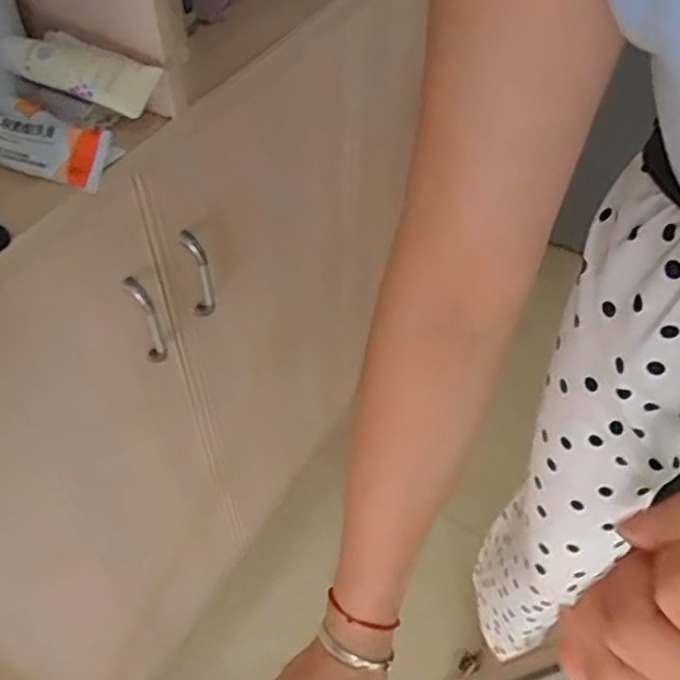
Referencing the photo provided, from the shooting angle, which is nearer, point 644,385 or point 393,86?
point 644,385

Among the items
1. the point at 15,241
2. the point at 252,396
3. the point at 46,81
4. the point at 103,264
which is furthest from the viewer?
the point at 252,396

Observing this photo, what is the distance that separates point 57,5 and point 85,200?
29.5cm

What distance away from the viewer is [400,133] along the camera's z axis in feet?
3.211

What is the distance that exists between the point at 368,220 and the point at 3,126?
0.620 meters

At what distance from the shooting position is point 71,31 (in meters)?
0.519

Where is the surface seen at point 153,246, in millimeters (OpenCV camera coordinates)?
(-171, -86, 589)

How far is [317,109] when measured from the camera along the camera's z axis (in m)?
0.754

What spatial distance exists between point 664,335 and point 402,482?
20.9 cm

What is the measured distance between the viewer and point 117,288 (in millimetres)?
573

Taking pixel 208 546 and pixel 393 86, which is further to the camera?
pixel 208 546

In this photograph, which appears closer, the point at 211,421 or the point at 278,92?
the point at 278,92

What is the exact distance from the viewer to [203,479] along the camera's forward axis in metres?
0.924

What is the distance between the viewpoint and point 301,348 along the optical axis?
105.8 centimetres

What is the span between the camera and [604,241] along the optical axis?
50.0cm

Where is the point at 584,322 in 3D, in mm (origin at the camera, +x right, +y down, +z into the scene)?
(193, -14, 546)

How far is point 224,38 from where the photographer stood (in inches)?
24.24

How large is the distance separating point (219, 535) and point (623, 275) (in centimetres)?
78.3

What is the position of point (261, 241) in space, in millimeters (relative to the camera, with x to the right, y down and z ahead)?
(-95, -118, 779)

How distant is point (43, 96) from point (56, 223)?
11.2cm

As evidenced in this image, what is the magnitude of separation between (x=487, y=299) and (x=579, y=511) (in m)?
0.376

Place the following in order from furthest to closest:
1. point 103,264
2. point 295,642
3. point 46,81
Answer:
point 295,642, point 103,264, point 46,81

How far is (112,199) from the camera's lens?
0.504 meters
